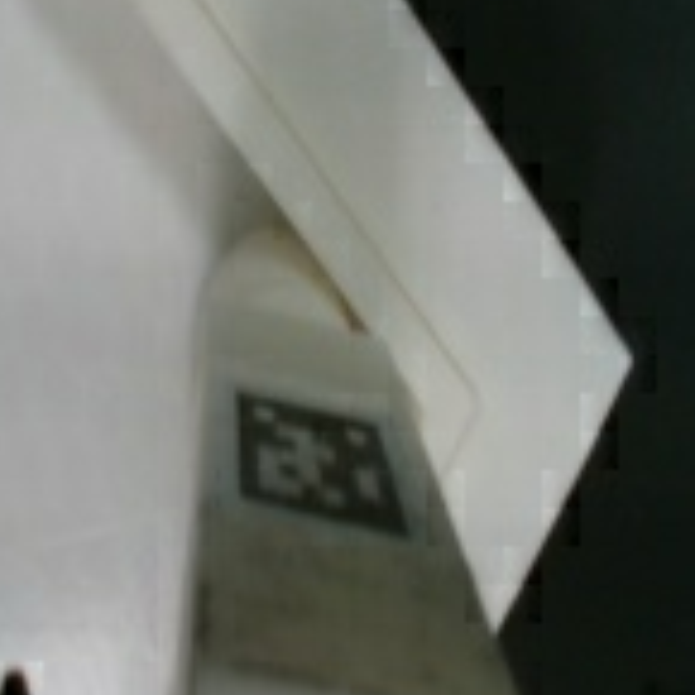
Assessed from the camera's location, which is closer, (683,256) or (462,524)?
(462,524)

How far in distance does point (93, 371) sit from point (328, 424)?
6.8cm

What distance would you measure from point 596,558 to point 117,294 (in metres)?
0.113

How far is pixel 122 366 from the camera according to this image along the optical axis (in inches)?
5.92

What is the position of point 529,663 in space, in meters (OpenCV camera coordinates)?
(0.043, 0.042, 0.183)

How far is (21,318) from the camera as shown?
14.5cm

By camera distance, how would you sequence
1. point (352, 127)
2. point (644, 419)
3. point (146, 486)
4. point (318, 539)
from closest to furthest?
point (318, 539)
point (352, 127)
point (146, 486)
point (644, 419)

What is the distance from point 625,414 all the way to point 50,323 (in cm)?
12.5

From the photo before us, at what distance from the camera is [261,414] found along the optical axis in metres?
0.100

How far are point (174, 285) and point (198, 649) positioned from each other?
0.295 feet

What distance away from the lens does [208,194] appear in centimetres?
14.8

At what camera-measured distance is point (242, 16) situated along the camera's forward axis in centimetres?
11.7

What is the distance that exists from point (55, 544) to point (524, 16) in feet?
0.374

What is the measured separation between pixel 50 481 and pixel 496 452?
0.292ft

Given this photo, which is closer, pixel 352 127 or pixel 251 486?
pixel 251 486

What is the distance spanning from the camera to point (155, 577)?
0.160 metres

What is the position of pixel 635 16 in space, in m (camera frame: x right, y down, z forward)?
(0.058, -0.038, 0.160)

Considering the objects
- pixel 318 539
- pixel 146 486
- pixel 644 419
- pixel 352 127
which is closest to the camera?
pixel 318 539

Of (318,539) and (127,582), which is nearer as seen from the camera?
(318,539)

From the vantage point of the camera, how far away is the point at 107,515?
15.6cm

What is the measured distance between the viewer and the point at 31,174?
0.461ft

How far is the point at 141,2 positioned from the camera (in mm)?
115

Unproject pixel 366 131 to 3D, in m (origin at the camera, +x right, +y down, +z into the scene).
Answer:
(0.003, -0.020, 0.124)
